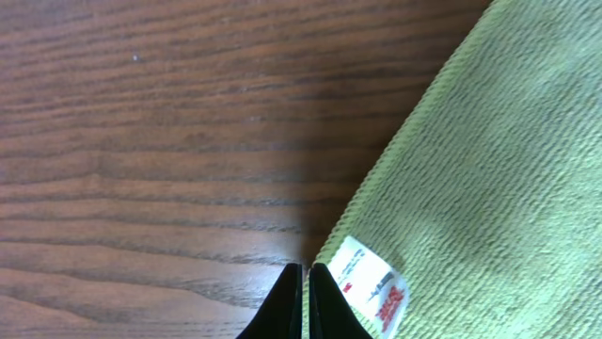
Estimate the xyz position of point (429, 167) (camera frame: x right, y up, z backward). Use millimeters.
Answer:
(45, 1, -110)

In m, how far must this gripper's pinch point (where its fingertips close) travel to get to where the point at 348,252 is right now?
0.026

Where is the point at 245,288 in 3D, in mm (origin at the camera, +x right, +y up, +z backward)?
(-25, -50, -130)

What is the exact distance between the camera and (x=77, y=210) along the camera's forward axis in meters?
0.144

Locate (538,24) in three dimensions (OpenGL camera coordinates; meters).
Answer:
(0.079, 0.049, -0.102)

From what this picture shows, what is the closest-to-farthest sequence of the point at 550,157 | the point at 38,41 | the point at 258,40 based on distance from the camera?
1. the point at 550,157
2. the point at 258,40
3. the point at 38,41

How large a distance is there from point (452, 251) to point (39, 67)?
0.199 meters

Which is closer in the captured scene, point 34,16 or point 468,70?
point 468,70

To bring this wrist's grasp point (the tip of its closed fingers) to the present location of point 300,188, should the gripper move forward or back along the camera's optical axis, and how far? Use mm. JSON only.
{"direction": "forward", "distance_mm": 28}

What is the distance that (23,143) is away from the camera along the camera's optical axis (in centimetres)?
14.8

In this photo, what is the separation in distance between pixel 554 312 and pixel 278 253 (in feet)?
0.327

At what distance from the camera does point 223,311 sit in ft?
0.434

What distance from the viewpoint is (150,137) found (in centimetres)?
13.5

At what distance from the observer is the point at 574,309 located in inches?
4.03

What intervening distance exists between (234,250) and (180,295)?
0.035 metres

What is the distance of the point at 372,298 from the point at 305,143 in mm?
64

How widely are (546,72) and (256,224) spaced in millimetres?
119

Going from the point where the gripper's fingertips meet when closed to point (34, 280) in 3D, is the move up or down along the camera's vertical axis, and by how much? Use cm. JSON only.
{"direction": "down", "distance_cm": 2.1}

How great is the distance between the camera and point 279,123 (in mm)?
123

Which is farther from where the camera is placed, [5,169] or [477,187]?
[5,169]

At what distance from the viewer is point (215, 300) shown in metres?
0.133

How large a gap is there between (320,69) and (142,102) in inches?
3.15

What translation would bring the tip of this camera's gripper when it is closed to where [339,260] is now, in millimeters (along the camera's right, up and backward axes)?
(14, 0, -20)

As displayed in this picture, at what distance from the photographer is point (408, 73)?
0.371 feet

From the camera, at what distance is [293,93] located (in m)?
0.122

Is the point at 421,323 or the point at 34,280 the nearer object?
the point at 421,323

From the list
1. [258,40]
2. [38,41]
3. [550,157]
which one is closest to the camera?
[550,157]
